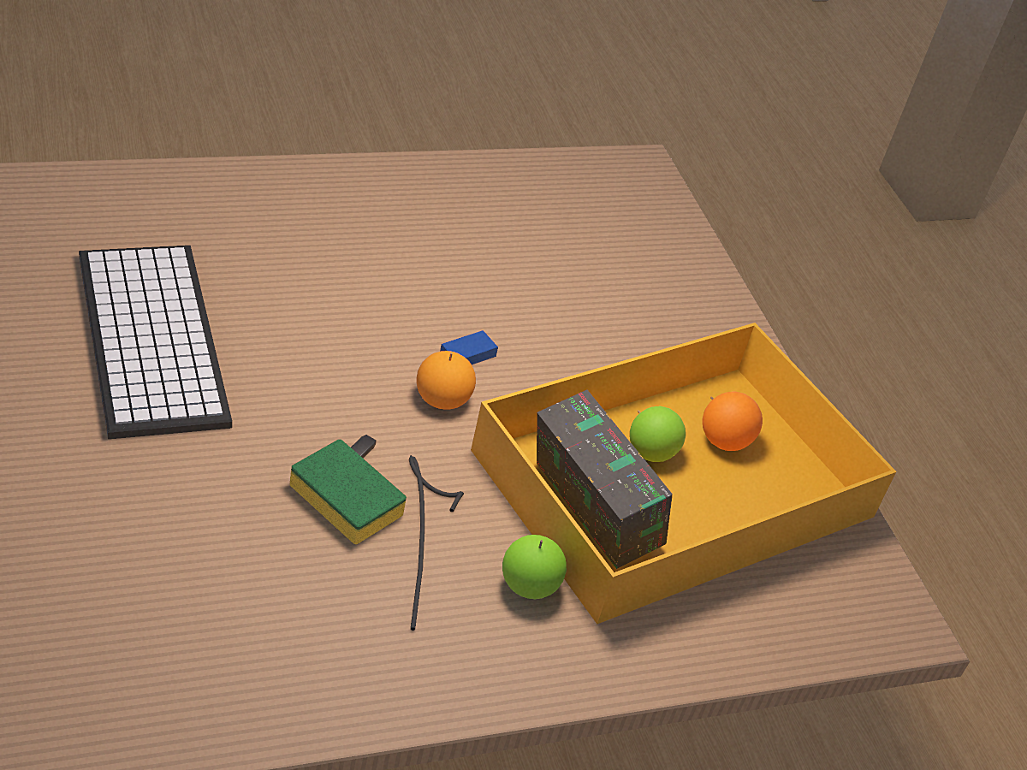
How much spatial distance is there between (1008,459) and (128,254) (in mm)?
1695

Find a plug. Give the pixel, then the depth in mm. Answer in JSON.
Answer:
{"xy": [364, 445], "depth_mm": 1656}

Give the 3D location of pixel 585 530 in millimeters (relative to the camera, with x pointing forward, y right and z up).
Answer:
(1628, 77, -155)

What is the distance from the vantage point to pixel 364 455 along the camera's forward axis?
165.0 centimetres

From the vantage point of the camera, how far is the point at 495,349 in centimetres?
179.9

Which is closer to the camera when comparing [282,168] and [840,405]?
[282,168]

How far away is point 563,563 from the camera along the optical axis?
5.023 ft

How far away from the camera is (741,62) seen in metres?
3.660

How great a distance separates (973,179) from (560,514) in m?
2.015

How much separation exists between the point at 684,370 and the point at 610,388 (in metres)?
0.108

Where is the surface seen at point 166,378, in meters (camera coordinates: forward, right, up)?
(1.665, -0.377, 0.007)

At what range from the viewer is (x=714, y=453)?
5.737 feet

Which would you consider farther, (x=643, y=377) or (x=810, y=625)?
(x=643, y=377)

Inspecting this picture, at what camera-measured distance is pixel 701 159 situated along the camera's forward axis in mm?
3325

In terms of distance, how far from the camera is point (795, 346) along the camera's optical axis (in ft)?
9.553

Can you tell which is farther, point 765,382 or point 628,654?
point 765,382

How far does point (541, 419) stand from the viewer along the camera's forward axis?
162.0 centimetres

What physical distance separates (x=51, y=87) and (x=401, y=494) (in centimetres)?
187.0
